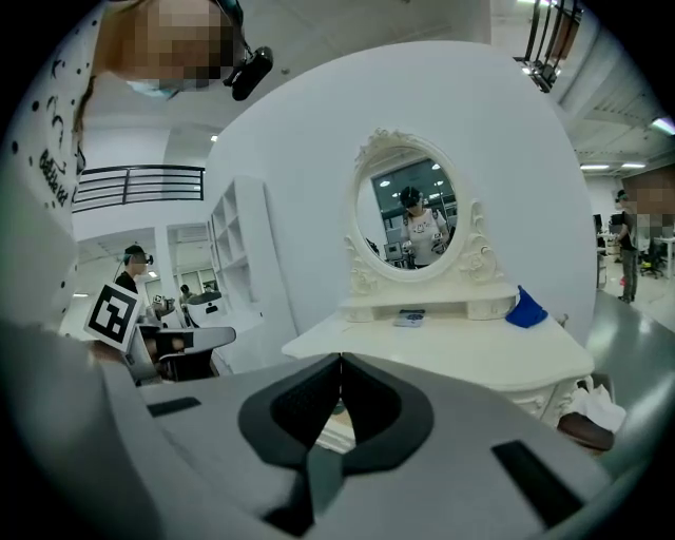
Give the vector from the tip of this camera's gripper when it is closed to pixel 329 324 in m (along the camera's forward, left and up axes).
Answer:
(0.682, 0.046, -0.205)

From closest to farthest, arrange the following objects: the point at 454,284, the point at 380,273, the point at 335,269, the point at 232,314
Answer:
the point at 454,284
the point at 380,273
the point at 335,269
the point at 232,314

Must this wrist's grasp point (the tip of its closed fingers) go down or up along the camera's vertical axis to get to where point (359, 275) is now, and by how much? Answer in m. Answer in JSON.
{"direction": "up", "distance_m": 0.041}

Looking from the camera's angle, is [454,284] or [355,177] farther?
[355,177]

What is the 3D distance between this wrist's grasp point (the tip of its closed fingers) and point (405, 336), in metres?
0.497

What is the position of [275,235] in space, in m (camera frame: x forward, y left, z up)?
(1.211, 0.514, 0.303)

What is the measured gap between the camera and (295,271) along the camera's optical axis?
1146 millimetres

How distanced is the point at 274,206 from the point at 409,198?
998 millimetres

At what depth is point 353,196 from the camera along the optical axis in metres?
0.757

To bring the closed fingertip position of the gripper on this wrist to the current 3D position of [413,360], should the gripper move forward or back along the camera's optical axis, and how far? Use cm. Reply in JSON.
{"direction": "forward", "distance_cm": 28.1}

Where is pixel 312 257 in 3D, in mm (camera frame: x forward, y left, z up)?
(1020, 176, 101)

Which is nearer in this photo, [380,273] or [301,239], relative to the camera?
[380,273]

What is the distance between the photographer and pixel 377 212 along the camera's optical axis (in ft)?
2.407

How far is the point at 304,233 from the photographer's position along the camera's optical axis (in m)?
1.026

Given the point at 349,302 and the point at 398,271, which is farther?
the point at 349,302

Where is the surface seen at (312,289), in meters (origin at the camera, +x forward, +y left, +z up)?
(1.076, 0.186, -0.109)

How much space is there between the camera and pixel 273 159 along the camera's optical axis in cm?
108.4

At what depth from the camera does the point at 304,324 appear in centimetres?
121.0

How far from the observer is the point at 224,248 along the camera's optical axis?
57.76 inches

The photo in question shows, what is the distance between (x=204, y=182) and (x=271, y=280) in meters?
3.304

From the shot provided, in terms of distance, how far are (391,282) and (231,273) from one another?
1604 millimetres

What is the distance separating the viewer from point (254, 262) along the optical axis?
3.560 ft

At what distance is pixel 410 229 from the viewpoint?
2.179 feet

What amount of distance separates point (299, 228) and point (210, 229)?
1.358 meters

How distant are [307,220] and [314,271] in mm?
332

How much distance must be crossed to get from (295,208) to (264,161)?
0.658m

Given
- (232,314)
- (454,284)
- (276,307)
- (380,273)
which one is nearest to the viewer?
(454,284)
